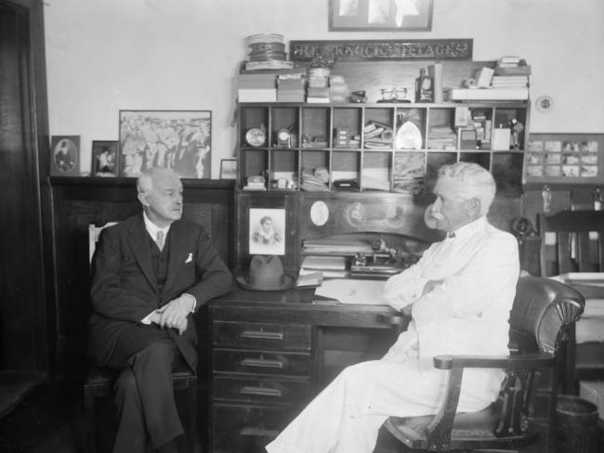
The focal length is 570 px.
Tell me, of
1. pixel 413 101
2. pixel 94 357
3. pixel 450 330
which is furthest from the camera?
pixel 413 101

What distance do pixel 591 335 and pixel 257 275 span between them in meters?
2.20

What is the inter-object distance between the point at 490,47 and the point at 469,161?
76 centimetres

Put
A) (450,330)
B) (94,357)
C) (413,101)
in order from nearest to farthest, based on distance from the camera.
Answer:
(450,330), (94,357), (413,101)

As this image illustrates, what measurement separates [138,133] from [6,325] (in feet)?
5.79

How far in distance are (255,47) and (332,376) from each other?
2.24 metres

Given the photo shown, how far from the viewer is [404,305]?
2.84 metres

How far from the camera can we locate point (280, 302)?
304cm

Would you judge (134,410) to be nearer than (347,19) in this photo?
Yes

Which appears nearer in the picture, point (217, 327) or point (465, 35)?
point (217, 327)

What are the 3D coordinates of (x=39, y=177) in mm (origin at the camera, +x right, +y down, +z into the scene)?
(-1890, -351, 4090)

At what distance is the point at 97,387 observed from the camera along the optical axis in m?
2.85

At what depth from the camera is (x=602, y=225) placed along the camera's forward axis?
3674 mm

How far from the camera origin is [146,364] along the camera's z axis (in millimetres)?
2805

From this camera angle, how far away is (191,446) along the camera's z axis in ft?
9.96

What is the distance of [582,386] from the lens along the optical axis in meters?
3.65

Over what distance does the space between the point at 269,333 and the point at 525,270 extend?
165 centimetres

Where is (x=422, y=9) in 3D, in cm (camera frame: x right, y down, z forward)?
(79, -142, 372)

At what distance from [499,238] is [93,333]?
2.11 meters

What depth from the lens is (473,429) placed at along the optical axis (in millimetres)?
2373

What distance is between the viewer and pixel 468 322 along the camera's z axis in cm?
252

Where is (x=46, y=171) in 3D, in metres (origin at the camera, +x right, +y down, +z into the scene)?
(-1.87, -0.41, 4.16)

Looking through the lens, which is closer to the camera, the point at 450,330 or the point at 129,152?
the point at 450,330
